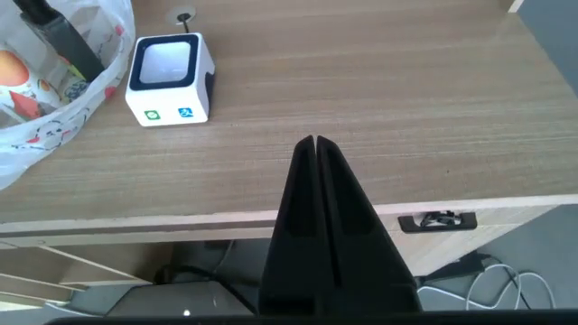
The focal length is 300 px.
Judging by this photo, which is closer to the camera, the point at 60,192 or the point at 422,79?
the point at 60,192

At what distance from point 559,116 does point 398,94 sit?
215mm

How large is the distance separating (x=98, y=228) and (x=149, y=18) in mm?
403

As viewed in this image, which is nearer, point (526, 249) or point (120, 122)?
point (120, 122)

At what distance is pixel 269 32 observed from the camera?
52.0cm

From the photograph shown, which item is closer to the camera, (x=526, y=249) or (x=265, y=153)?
(x=265, y=153)

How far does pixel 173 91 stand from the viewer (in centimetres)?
37.0

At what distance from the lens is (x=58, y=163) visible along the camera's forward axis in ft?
1.270

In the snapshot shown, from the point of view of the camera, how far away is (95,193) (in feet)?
1.187

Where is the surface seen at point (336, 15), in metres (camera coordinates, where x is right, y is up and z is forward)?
(0.087, 0.265, 0.537)

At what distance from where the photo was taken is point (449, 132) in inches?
15.36

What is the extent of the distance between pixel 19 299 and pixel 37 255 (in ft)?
0.427

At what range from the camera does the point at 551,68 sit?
44.5 centimetres

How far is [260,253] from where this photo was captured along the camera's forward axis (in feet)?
3.313

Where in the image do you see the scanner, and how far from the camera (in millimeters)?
[169, 77], 380 millimeters

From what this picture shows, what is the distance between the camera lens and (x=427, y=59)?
0.466 m

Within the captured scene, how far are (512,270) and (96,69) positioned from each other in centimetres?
131.1

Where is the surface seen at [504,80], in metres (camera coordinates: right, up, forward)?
(0.321, 0.119, 0.436)
